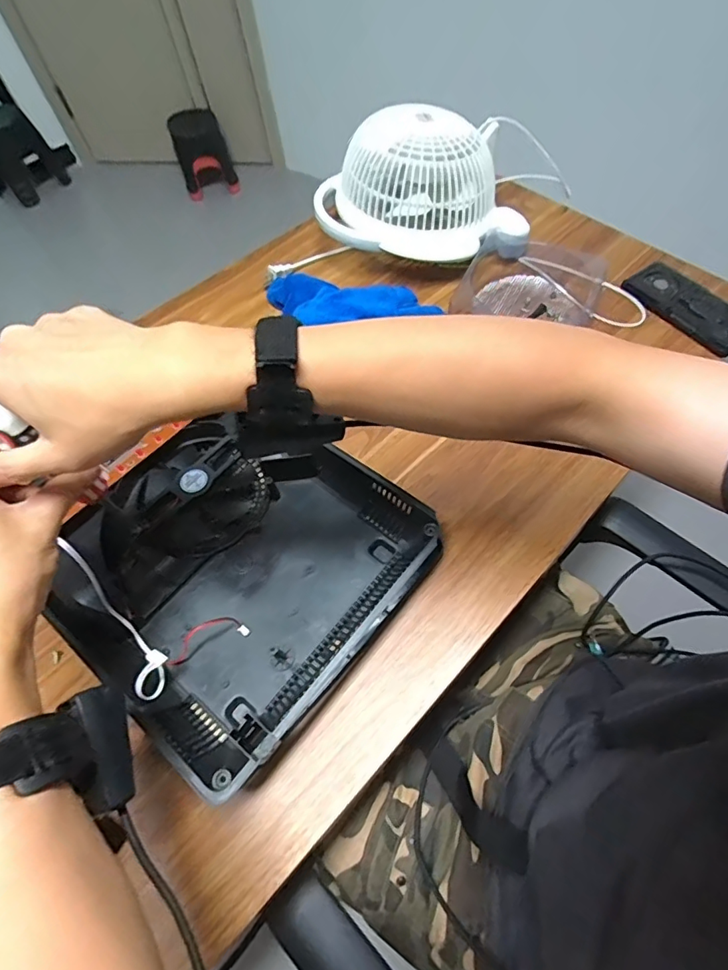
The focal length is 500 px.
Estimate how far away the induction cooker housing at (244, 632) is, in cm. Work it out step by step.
Edge pixels: (383, 477), (154, 746)
True span: about 32.4 cm
Span in the image = sqrt((383 - 154)^2 + (746 - 477)^2) = 353 px
Depth = focal length * true span / span in the image = 500 * 32.4 / 353 = 45.9 cm
